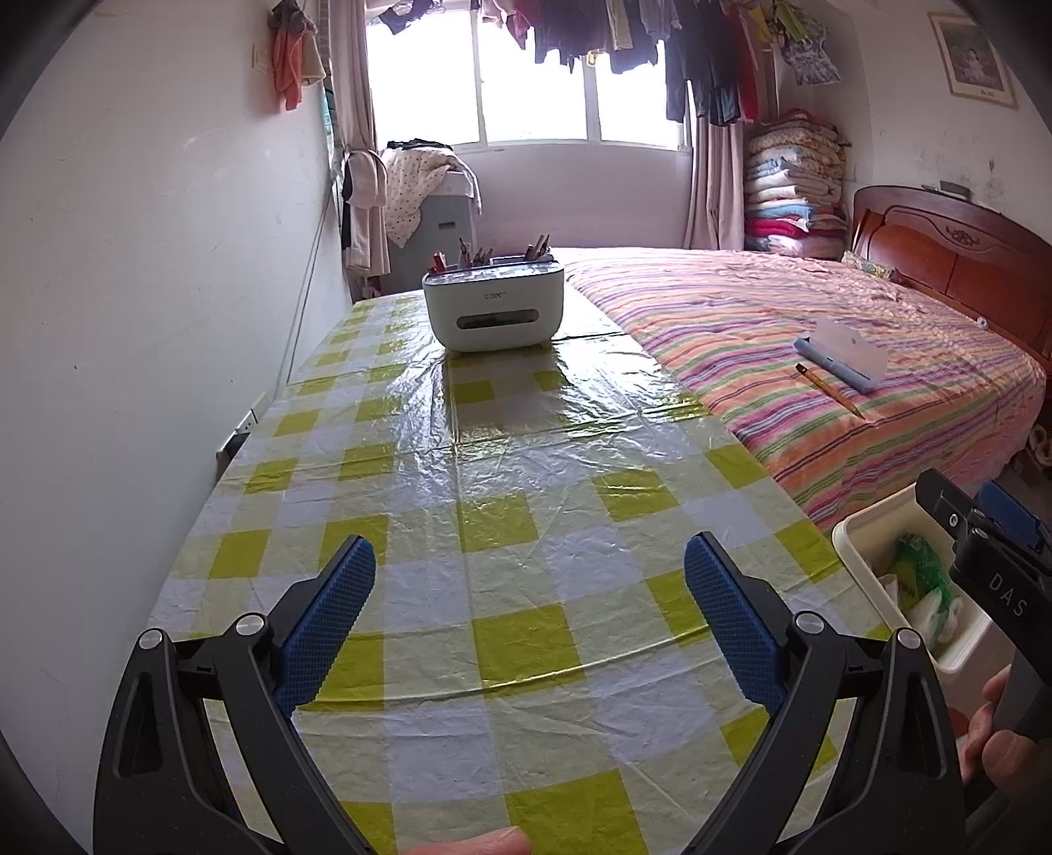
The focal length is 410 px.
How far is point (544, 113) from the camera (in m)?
2.12
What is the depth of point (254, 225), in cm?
74.0
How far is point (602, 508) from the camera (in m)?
0.31
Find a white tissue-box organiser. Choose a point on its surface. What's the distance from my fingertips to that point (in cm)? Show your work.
Where the fingertips would meet: at (527, 537), depth ≈ 13.1 cm
White tissue-box organiser: at (505, 304), depth ≈ 52.8 cm
Ahead = object depth - fingertip depth = 52.8 - 13.1 = 39.7 cm
Right of the fingertips ≈ -3.0 cm
Down from the fingertips ≈ -20.7 cm
Total distance = sqrt(ahead^2 + right^2 + down^2) = sqrt(39.7^2 + (-3.0)^2 + (-20.7)^2) = 44.9 cm
